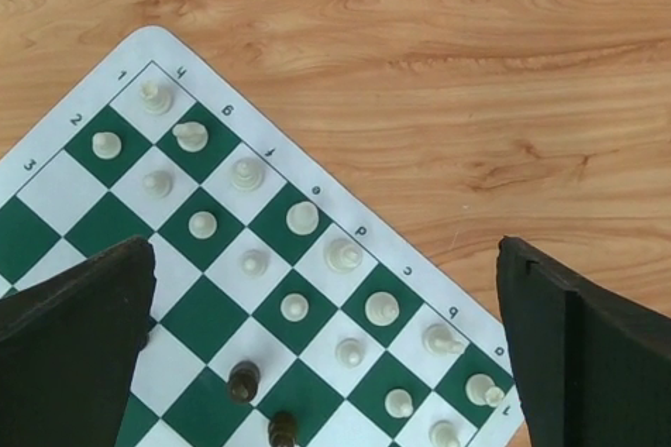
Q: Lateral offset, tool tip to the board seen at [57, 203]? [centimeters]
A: 16.4 centimeters left
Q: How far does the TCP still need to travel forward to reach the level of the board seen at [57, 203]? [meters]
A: Approximately 0.132 meters
